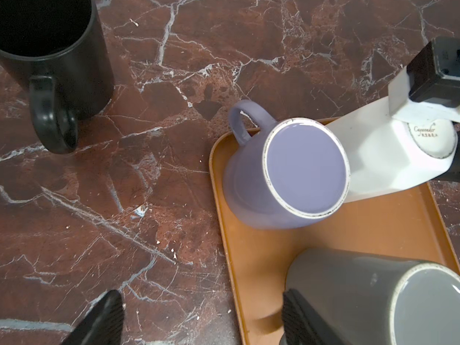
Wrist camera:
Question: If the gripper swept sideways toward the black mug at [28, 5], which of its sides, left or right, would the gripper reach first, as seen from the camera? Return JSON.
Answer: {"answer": "right"}

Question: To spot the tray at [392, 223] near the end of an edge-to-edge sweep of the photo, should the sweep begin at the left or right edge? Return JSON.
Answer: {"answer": "left"}

